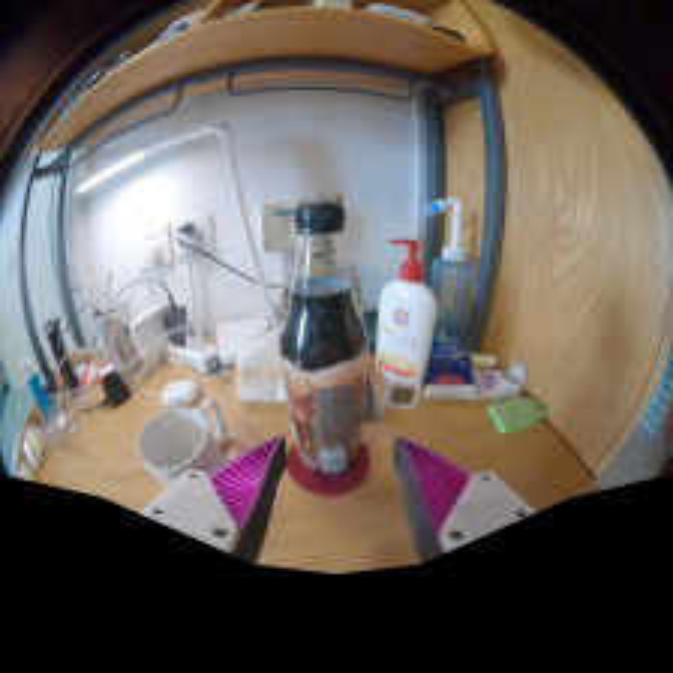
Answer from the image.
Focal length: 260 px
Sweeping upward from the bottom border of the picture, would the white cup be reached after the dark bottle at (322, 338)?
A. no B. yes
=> A. no
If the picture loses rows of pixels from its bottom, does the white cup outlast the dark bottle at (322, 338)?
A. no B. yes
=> A. no
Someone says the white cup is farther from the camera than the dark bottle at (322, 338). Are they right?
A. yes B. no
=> A. yes
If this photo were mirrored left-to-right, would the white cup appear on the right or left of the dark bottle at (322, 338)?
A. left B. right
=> B. right
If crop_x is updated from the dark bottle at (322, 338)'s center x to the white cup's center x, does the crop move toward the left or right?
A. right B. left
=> B. left
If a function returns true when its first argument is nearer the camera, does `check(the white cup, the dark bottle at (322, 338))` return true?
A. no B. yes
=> A. no
